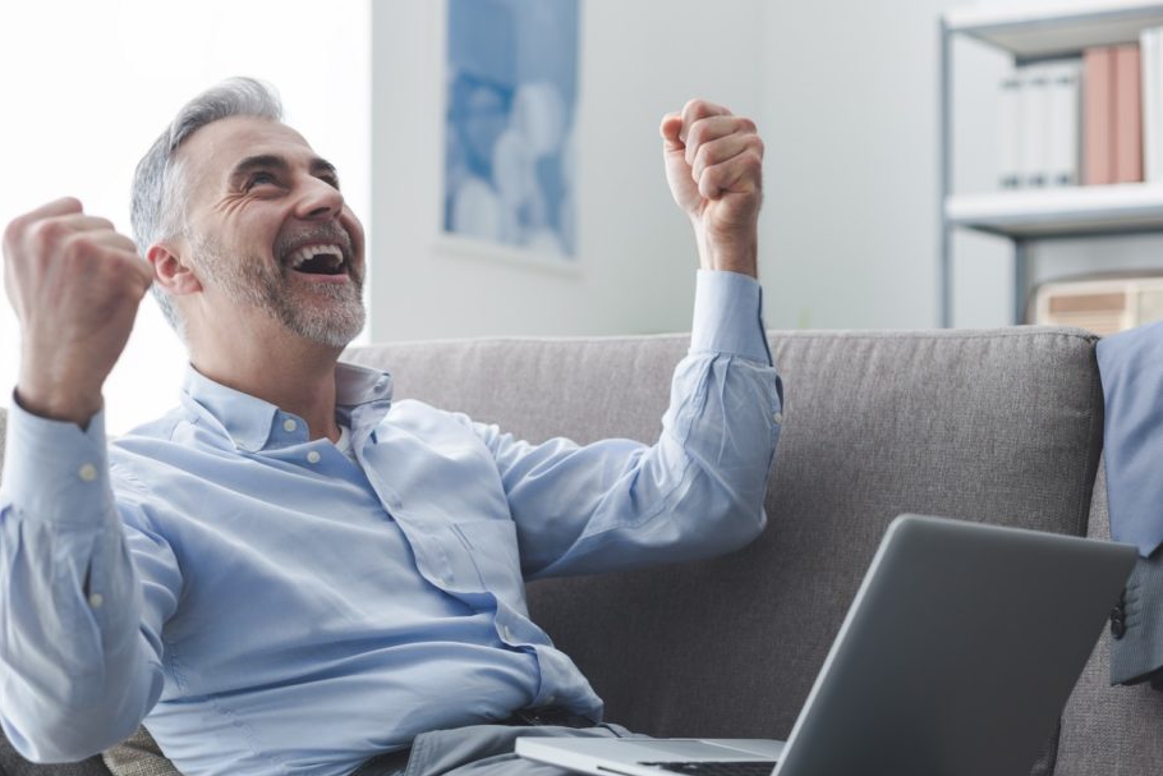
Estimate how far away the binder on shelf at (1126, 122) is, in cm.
343.0
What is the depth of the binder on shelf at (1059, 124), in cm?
352.9
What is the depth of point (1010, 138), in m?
3.594
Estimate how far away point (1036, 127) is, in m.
3.561
